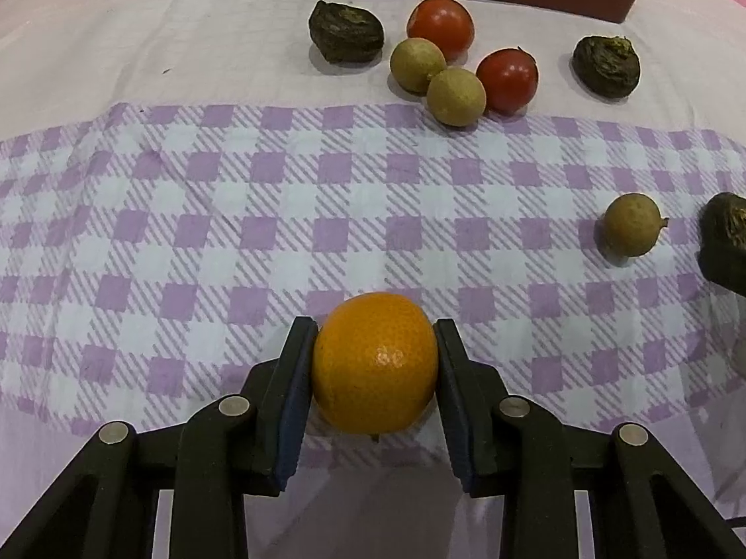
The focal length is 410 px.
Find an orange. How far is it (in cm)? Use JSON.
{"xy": [375, 346], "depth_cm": 9.5}
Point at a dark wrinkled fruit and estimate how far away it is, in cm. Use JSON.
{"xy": [345, 33], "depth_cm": 15.8}
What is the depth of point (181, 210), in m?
0.137
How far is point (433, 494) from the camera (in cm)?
10.3
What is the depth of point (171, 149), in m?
0.147
